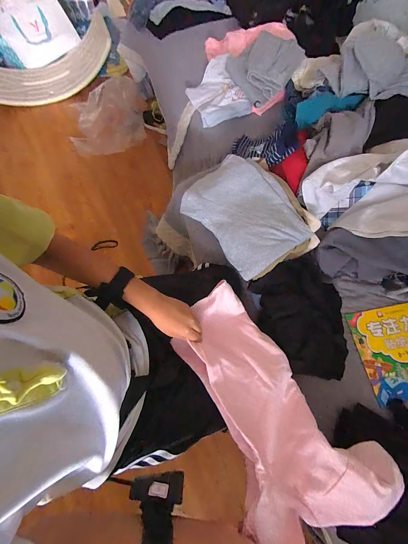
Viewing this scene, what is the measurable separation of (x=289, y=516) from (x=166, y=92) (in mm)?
1531

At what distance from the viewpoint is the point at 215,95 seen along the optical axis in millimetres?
752

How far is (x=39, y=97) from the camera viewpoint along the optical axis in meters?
1.383

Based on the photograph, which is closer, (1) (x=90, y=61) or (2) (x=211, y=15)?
(2) (x=211, y=15)

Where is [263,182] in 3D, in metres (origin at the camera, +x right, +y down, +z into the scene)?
(0.140, -0.209, 0.540)

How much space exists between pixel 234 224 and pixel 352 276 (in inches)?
11.97

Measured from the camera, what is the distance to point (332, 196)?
557mm

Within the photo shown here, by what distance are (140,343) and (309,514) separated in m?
0.394

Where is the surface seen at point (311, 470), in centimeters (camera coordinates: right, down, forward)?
(17.2, 31.7, 36.9)

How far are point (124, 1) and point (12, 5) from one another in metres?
0.893

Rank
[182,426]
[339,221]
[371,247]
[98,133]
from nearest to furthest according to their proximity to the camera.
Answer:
[182,426] → [371,247] → [339,221] → [98,133]

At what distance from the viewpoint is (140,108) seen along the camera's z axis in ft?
4.077

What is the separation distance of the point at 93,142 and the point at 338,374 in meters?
1.395

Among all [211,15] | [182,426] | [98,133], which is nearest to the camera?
[182,426]

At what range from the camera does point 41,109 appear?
1369mm

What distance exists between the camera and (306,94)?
670mm

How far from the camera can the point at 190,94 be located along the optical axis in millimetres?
767

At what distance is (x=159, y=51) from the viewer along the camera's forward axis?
38.44 inches

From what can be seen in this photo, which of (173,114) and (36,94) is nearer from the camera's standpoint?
(173,114)

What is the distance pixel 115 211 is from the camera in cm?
109.2

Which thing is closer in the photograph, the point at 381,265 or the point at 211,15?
the point at 381,265

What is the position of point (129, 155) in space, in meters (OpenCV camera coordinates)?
(-0.395, -0.614, 1.217)

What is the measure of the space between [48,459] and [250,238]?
43.5cm
